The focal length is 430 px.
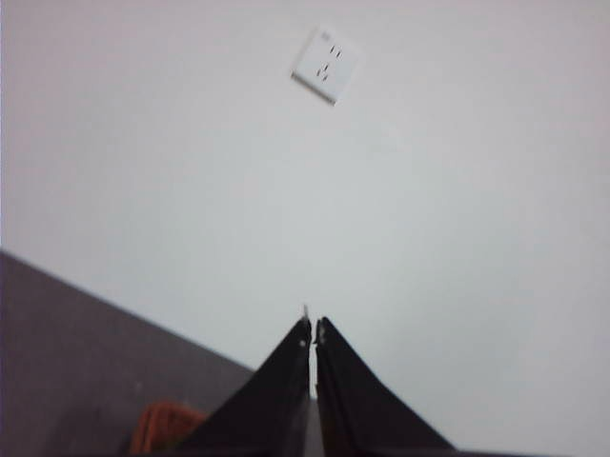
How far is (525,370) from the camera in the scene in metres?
0.92

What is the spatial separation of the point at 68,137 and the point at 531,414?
3.390 feet

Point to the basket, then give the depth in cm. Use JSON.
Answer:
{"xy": [164, 425], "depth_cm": 40.5}

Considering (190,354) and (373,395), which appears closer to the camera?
(373,395)

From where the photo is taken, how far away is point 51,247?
0.68 metres

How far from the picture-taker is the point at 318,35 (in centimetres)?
71.5

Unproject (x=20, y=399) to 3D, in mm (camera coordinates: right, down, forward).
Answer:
(-276, 160, 403)

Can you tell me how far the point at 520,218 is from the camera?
2.830ft

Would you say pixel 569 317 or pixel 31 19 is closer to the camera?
pixel 31 19

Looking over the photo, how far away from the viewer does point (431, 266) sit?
836 mm

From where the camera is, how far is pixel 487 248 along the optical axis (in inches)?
33.75

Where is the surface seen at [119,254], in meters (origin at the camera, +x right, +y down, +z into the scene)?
(-0.318, 0.043, 0.701)

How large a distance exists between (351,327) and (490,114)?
1.558 feet

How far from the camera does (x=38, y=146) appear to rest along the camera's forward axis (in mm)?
649

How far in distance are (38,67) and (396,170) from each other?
0.59 metres

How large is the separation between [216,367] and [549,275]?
683 mm

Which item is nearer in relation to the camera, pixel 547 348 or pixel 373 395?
pixel 373 395

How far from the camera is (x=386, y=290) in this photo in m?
0.82
